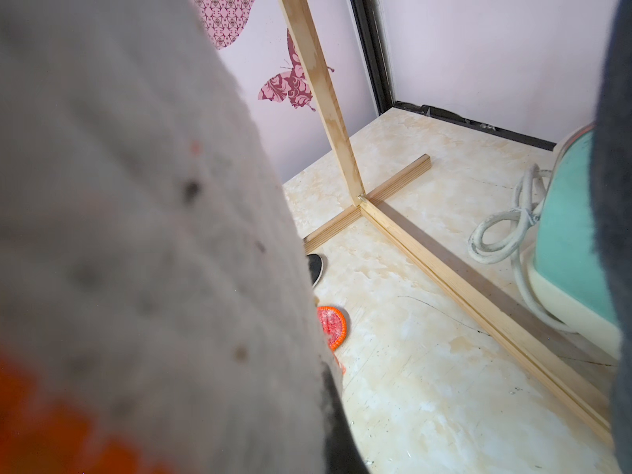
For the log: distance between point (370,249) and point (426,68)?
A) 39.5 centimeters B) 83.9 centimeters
A
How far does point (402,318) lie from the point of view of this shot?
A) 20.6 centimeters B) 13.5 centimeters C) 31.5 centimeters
C
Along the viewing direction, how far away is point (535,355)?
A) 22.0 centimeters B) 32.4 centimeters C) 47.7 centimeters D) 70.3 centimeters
A
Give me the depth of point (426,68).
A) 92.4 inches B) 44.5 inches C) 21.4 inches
C
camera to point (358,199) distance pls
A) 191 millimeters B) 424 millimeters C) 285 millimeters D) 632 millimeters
B
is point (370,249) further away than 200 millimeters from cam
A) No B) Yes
B
